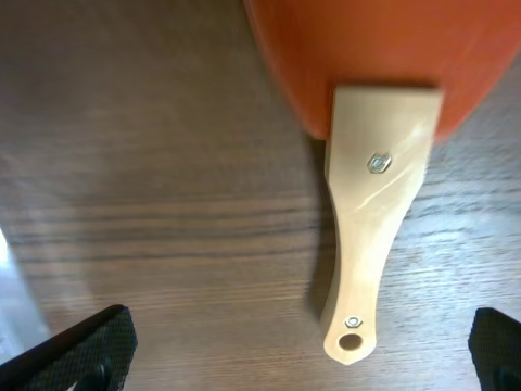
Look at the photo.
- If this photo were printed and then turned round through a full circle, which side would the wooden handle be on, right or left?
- right
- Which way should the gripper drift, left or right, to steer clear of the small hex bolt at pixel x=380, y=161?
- left
